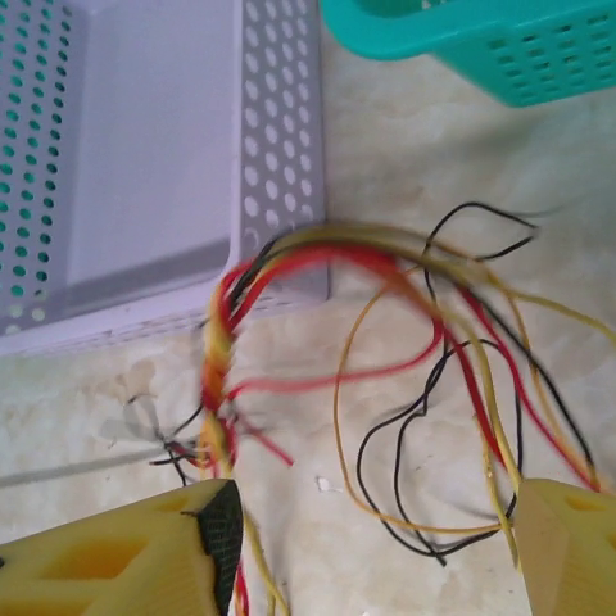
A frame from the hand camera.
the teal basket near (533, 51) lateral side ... right
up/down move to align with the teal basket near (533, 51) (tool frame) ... 7.9 centimetres up
